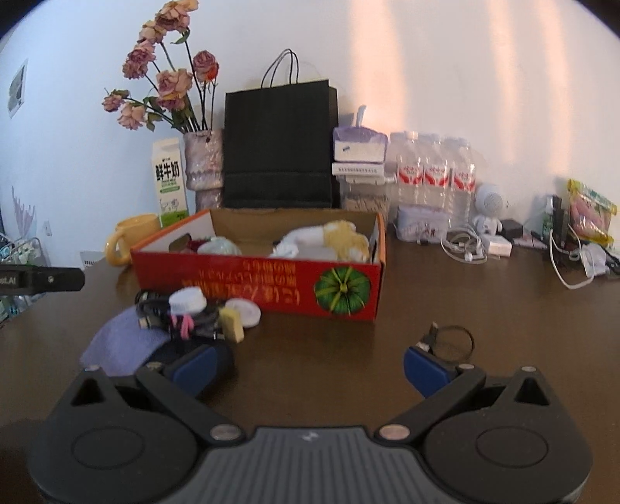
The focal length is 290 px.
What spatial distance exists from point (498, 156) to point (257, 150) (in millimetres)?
573

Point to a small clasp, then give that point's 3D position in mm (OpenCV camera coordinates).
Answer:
(449, 341), at (148, 66, 277)

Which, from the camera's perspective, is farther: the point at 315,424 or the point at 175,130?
the point at 175,130

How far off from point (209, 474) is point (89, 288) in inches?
20.38

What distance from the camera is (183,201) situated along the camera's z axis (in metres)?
0.645

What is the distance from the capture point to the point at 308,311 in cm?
32.2

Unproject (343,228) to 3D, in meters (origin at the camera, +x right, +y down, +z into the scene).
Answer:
(0.049, -0.079, 0.436)

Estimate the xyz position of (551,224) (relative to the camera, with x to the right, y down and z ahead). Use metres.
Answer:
(0.599, -0.138, 0.520)

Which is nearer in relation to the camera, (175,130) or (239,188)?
(239,188)

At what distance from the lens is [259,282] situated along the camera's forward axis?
316 millimetres

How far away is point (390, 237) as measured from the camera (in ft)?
1.896

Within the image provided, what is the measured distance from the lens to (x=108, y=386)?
0.064m

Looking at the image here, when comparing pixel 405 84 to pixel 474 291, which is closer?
pixel 474 291

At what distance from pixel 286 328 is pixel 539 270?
49.3 cm

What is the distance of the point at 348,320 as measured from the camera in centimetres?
31.8

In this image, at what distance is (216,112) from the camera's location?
2.196 ft

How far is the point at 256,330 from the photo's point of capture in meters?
0.304

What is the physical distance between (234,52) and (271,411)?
2.698ft

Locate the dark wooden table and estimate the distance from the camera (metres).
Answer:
[484,310], 0.326 metres
